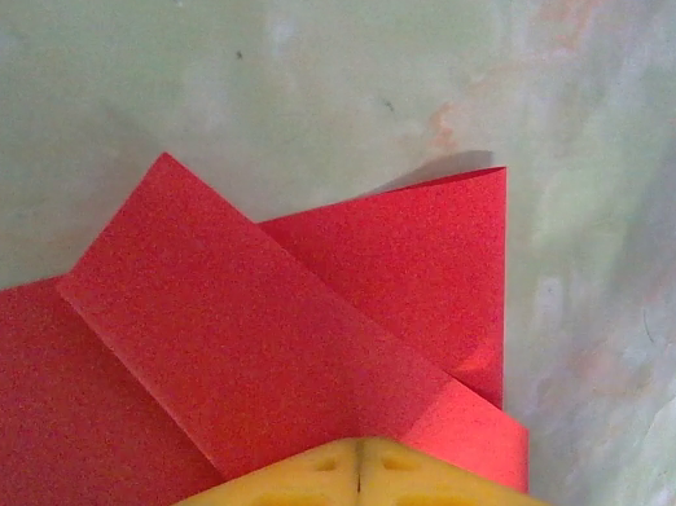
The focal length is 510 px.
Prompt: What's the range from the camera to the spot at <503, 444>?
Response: The spot at <503, 444> sits about 118 mm away.

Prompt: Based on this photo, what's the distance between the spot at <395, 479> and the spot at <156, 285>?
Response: approx 43 mm

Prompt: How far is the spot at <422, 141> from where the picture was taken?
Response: 89 mm from the camera.

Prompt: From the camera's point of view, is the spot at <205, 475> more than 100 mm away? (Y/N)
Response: N

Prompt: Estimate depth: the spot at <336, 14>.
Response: Approximately 74 mm.

